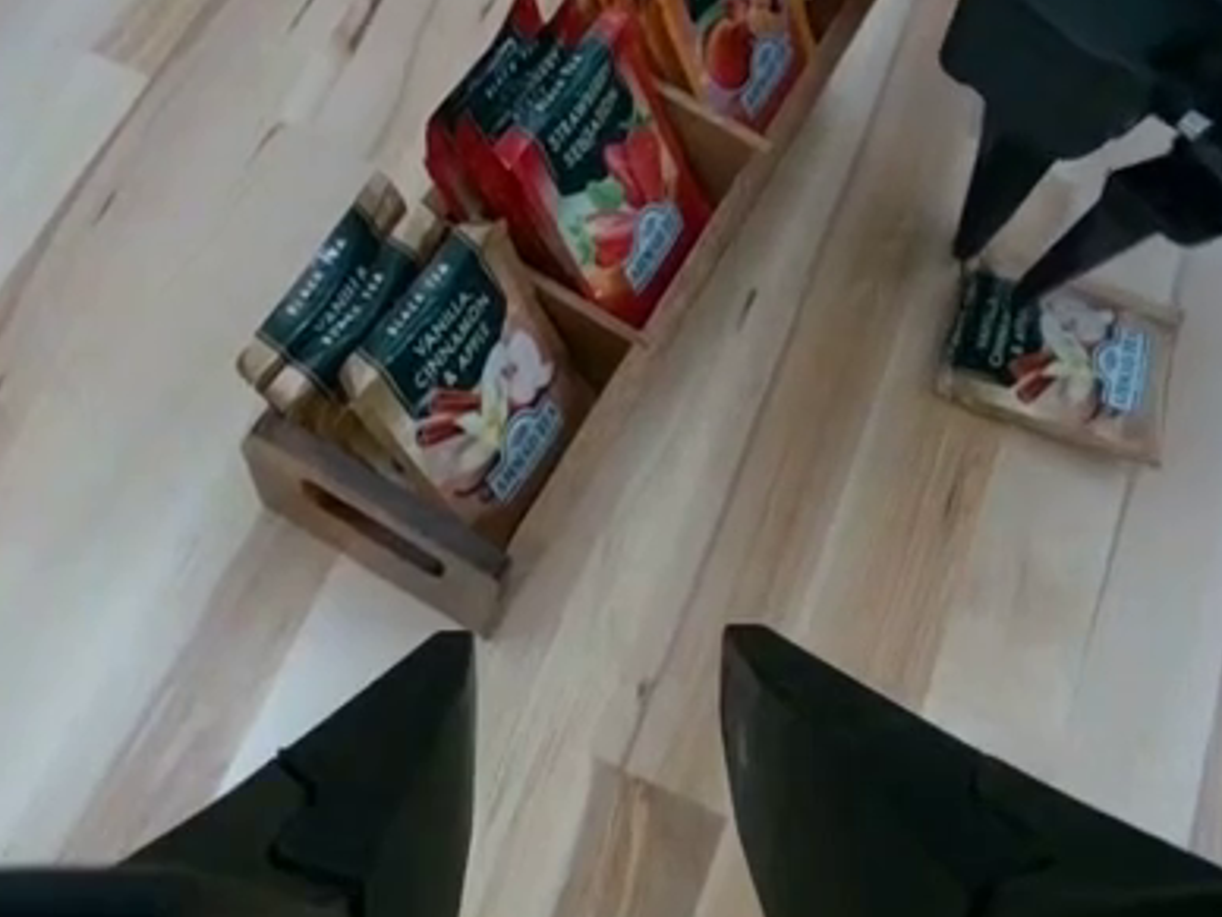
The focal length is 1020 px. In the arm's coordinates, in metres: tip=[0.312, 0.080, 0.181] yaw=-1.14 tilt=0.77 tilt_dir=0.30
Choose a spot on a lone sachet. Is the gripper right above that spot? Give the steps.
Lone sachet: at (1050, 357)
Going straight down, the gripper lands at: (470, 839)
Gap right in the picture ≈ 0.190 m
Gap up in the picture ≈ 0.153 m
Picture right, in the arm's axes = (cos(yaw), sin(yaw)) = (cos(-1.14), sin(-1.14)) = (0.418, -0.909)
Picture up, in the arm's axes = (-sin(yaw), cos(yaw)) = (0.909, 0.418)
Move = gap right · picture right + gap up · picture up = 0.190 · (0.418, -0.909) + 0.153 · (0.909, 0.418) = (0.218, -0.109) m
New position = tip + move = (0.312, 0.080) + (0.218, -0.109) = (0.530, -0.029) m
Distance to move = √(0.218² + (-0.109)²) = 0.244 m
Lined up (within 0.02 m)? 0.244 ≥ 0.02, so no
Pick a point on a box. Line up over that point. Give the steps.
Box: at (442, 524)
Going straight down, the gripper lands at: (470, 839)
Gap right in the picture ≈ -0.014 m
Gap up in the picture ≈ 0.064 m
Picture right, in the arm's axes = (cos(yaw), sin(yaw)) = (cos(-1.14), sin(-1.14)) = (0.418, -0.909)
Picture up, in the arm's axes = (-sin(yaw), cos(yaw)) = (0.909, 0.418)
Move = gap right · picture right + gap up · picture up = -0.014 · (0.418, -0.909) + 0.064 · (0.909, 0.418) = (0.052, 0.039) m
New position = tip + move = (0.312, 0.080) + (0.052, 0.039) = (0.364, 0.119) m
Distance to move = √(0.052² + 0.039²) = 0.065 m
Lined up before the move (within 0.02 m)? 0.065 ≥ 0.02, so no
